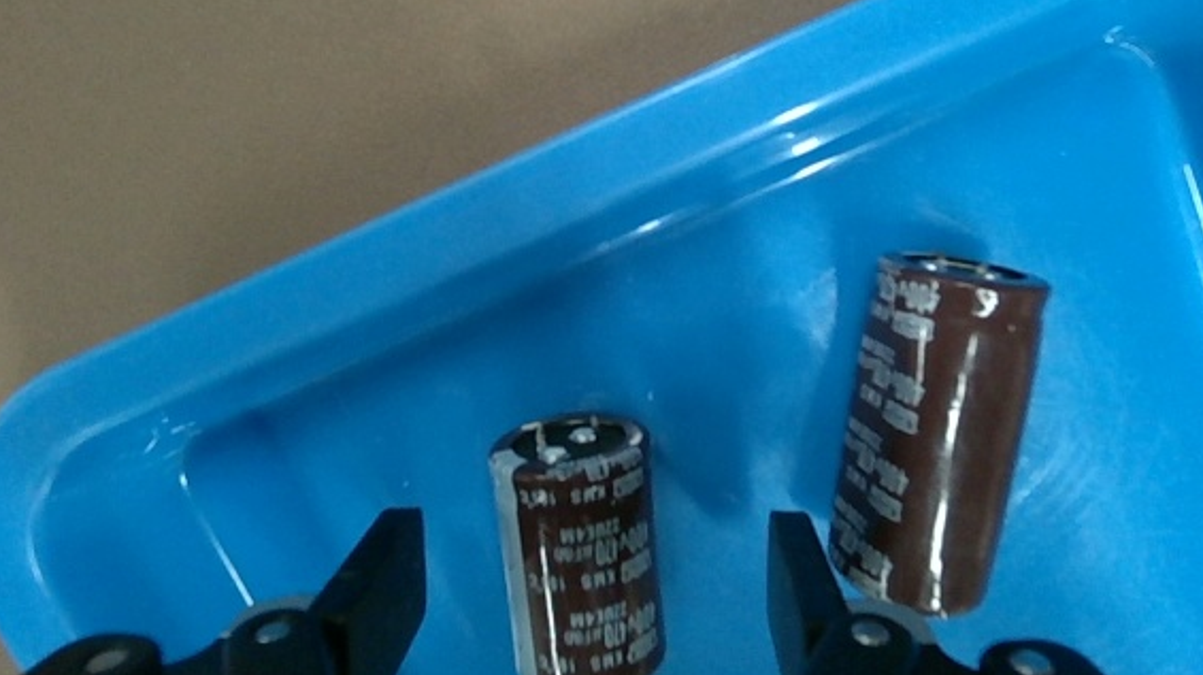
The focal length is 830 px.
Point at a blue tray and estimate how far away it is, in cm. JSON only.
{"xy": [1080, 105], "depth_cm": 15.6}
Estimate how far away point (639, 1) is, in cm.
15.8
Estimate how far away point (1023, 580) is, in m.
0.17
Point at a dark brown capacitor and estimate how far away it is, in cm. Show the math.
Pixel: (952, 324)
Endpoints: (850, 417), (1017, 450)
Apparent span = √((1017 - 850)² + (450 - 417)²) = 170 px
True span ≈ 2.9 cm
Distance = focal length · true span / apparent span = 830 · 2.9 / 170 = 14.2 cm
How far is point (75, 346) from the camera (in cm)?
17.1
